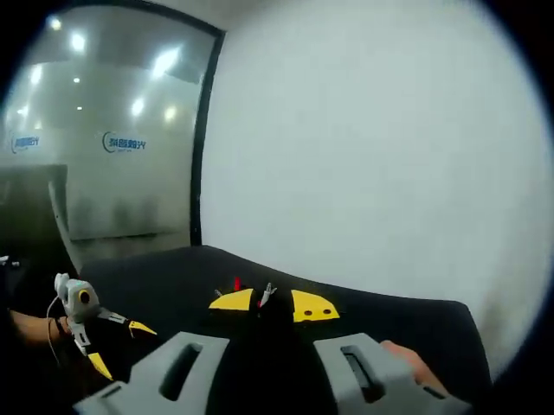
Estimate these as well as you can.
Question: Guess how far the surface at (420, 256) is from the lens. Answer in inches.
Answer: 15.0 in

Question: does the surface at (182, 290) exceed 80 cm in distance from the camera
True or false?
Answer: False

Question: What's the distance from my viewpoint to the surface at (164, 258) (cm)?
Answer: 67.8 cm

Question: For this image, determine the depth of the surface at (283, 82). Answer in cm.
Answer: 62.3 cm

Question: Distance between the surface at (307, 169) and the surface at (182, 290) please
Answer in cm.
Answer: 55.0 cm

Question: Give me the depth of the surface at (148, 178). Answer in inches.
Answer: 30.0 in

